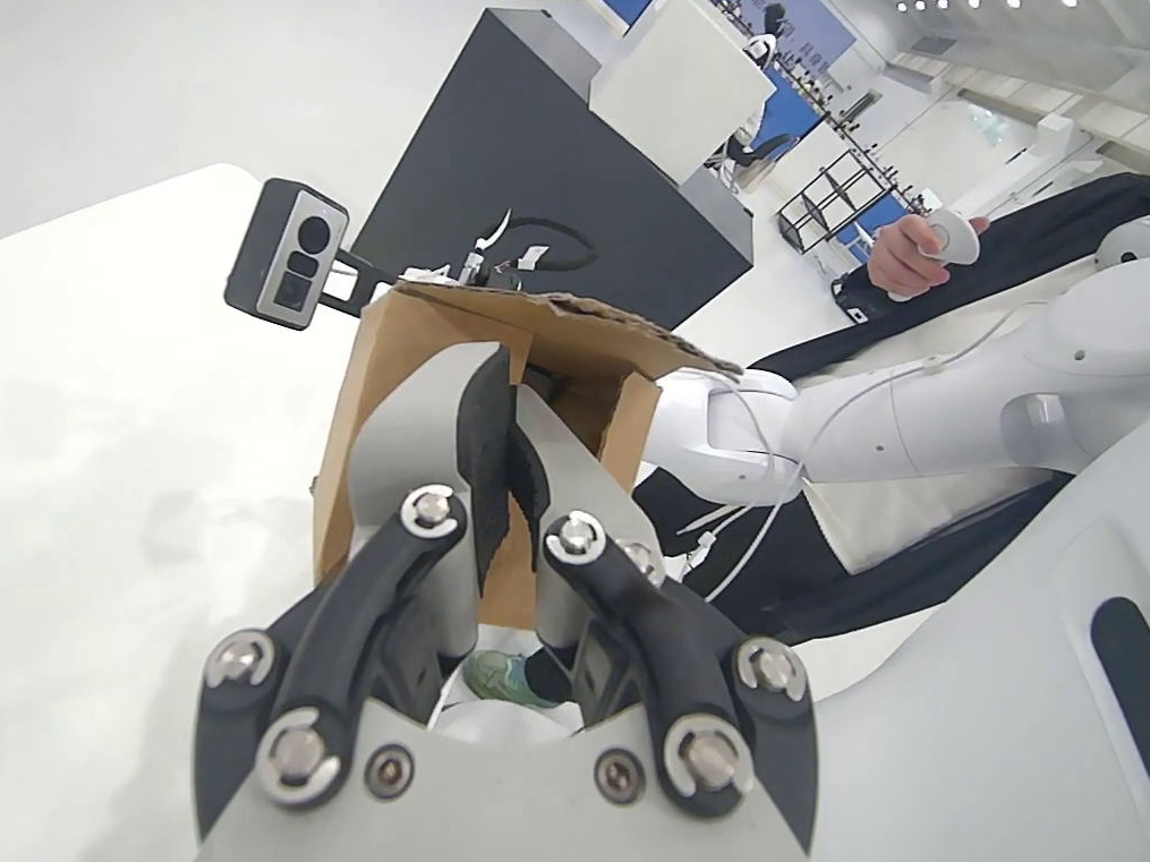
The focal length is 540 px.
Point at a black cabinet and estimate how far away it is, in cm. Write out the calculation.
Location: (525, 128)
Edges: (409, 144), (696, 310)
Apparent span = √((696 - 409)² + (310 - 144)²) = 332 px
Physical span ≈ 74.4 cm
Depth = focal length × physical span / apparent span = 540 × 74.4 / 332 = 121.0 cm
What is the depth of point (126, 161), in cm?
143.9
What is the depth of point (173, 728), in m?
0.38
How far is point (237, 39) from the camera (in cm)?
204.4
